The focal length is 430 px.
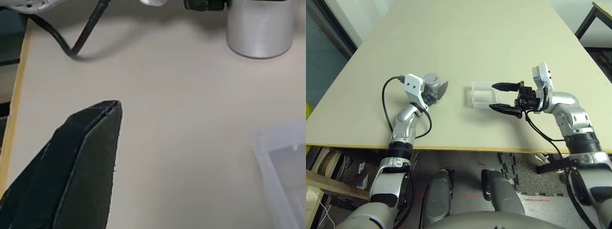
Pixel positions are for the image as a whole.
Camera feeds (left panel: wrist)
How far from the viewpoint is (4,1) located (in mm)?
333

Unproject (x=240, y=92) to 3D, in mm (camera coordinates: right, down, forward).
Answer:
(61, -15, 293)

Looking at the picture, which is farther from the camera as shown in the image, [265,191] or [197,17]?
[197,17]

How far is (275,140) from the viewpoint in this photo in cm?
22.2

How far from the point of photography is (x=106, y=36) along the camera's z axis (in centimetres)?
37.5

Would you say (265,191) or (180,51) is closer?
(265,191)

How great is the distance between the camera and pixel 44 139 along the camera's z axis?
0.28m

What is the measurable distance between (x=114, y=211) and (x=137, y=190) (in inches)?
0.66

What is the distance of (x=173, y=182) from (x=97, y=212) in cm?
14.2

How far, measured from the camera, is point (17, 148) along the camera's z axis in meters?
0.28

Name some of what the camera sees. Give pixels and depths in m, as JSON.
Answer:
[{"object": "bottle", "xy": [261, 28], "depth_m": 0.306}]

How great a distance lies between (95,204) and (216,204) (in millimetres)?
135

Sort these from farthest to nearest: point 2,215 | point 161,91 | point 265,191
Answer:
1. point 161,91
2. point 265,191
3. point 2,215

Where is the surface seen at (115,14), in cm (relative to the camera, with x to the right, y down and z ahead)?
(-3.4, -9.4, 40.2)

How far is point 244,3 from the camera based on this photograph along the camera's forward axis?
0.30 m

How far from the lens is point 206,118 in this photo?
279mm

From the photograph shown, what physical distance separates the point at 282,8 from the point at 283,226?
16.7cm

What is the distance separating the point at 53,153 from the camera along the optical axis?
97 mm
